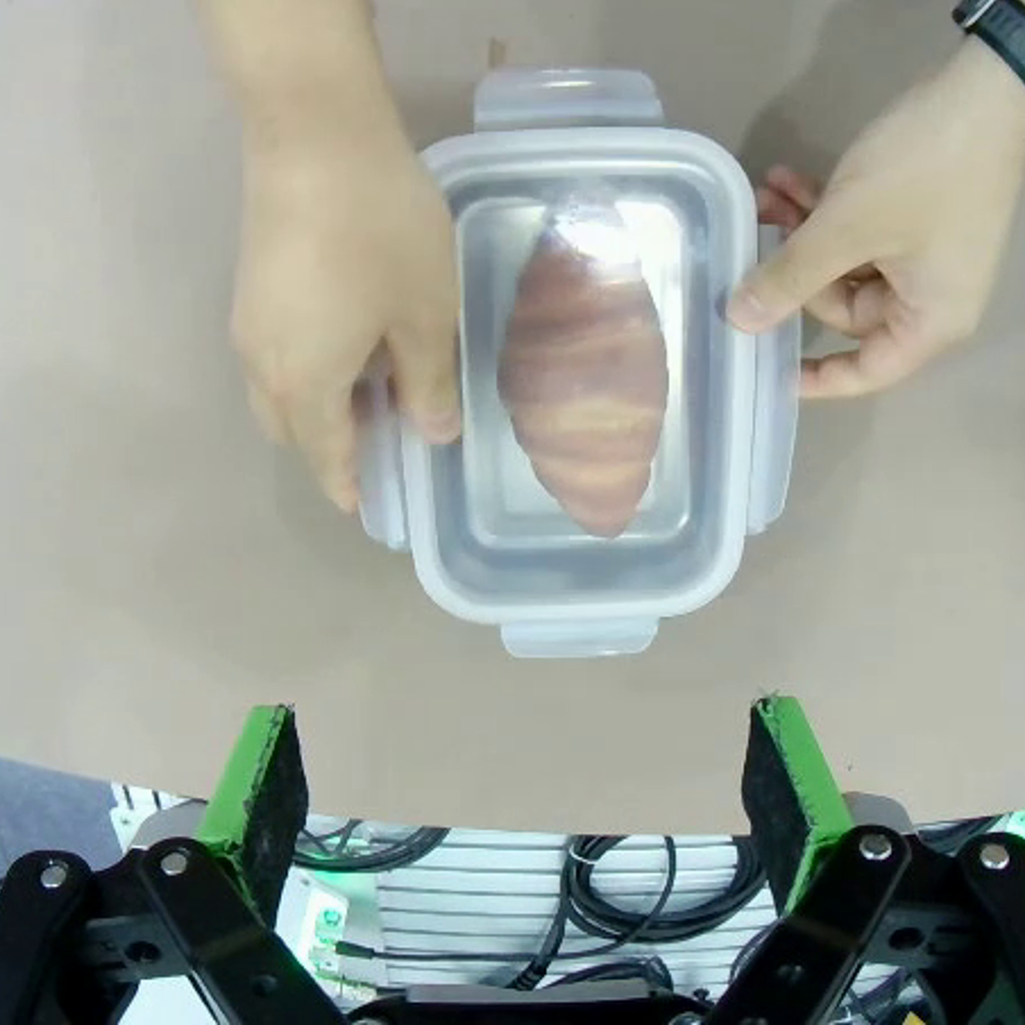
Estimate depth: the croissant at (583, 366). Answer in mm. 311 mm
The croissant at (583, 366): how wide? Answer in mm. 68 mm
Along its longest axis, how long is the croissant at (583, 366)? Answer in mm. 102 mm
